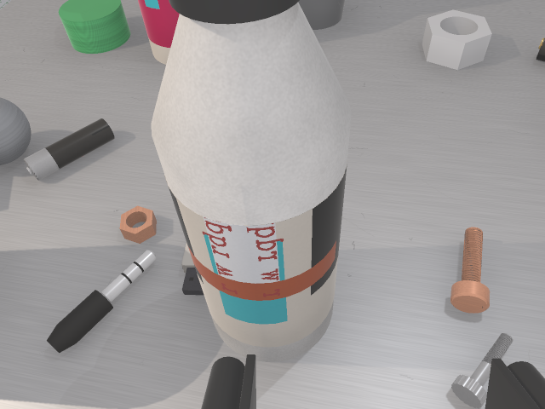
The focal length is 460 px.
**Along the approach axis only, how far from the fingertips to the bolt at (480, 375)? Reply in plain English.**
The bolt at (480, 375) is 0.061 m ahead.

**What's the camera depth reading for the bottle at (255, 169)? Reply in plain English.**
Looks like 0.107 m.

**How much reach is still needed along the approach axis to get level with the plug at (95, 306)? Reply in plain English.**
0.086 m more.

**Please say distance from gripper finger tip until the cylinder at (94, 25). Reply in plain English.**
Something like 0.327 m.

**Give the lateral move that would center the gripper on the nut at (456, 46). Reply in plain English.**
Roughly 0.092 m to the right for the nut at (456, 46).

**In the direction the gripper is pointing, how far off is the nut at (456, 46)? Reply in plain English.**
About 0.231 m along the axis.

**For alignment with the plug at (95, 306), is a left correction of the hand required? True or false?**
true

